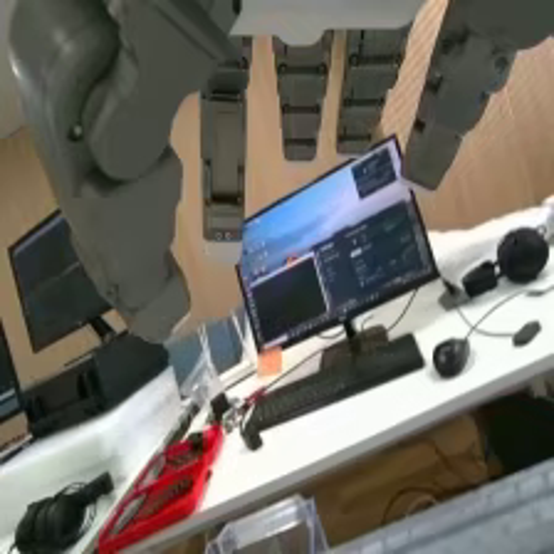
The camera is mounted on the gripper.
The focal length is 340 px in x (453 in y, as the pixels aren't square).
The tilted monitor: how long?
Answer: approximately 0.527 m
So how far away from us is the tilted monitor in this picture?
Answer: approximately 0.975 m
